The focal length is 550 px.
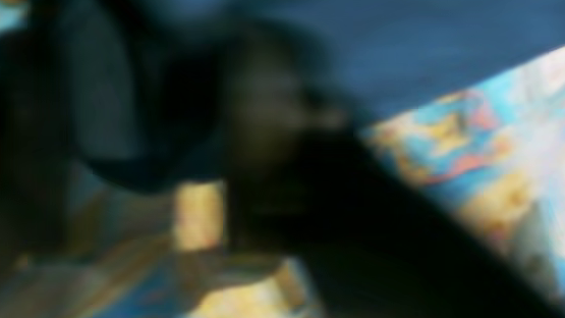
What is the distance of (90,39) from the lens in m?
0.098

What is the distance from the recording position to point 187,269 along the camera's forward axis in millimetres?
146

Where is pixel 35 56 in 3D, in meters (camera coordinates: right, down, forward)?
(-0.046, -0.019, 0.096)

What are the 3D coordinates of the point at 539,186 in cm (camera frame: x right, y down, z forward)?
(8.6, 0.8, 21.5)

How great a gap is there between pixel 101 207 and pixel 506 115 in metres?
0.133

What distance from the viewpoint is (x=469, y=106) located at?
0.597 feet

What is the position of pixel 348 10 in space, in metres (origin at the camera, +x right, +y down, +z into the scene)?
(0.016, -0.037, 0.138)

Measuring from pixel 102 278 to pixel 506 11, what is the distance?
0.129m

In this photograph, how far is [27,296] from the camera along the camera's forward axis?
0.413 ft

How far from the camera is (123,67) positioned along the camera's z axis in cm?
10.0

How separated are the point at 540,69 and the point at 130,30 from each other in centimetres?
14.6

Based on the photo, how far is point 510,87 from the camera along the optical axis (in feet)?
0.627

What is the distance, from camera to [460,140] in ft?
0.613

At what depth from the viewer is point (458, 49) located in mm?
158

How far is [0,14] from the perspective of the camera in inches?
3.67
